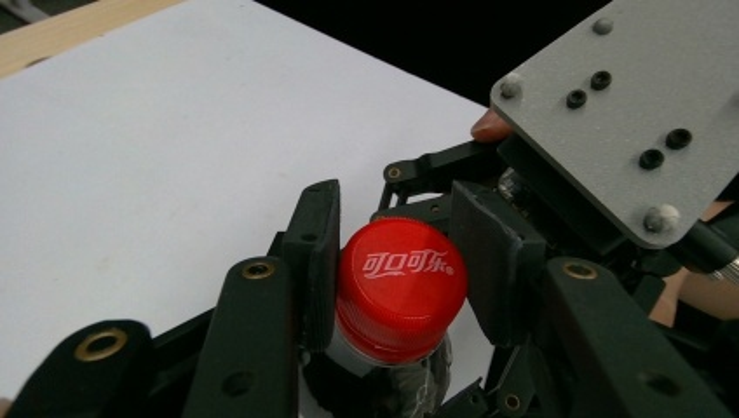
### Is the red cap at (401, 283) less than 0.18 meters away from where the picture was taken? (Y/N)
Y

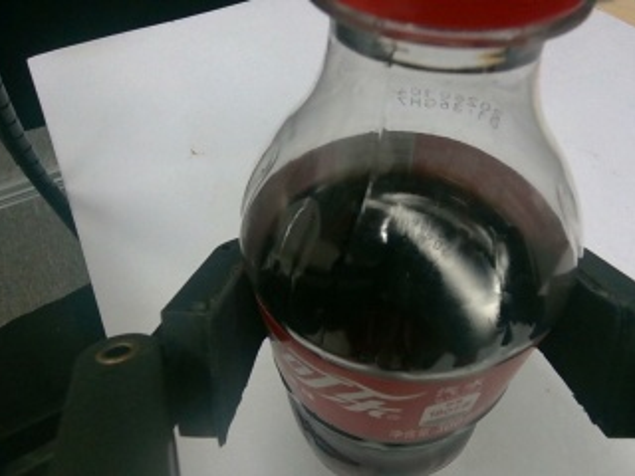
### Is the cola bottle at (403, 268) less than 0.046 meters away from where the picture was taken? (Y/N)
N

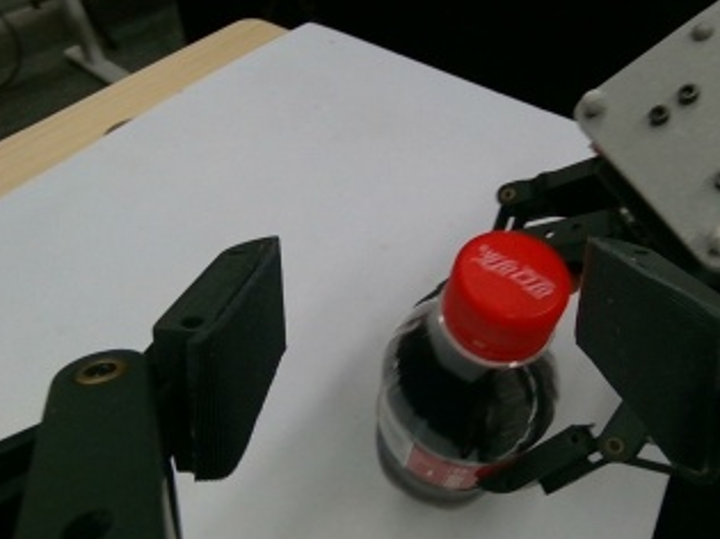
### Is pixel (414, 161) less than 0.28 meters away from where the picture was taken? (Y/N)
N

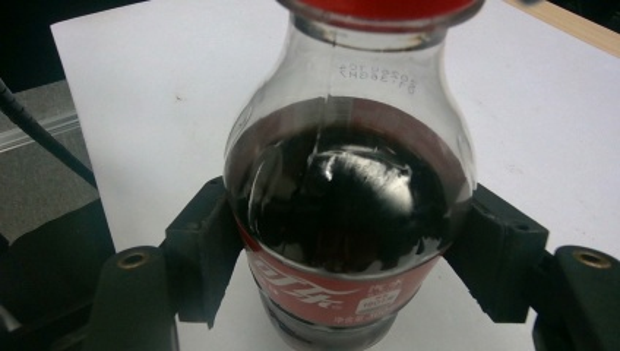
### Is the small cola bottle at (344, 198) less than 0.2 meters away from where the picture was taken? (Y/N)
Y

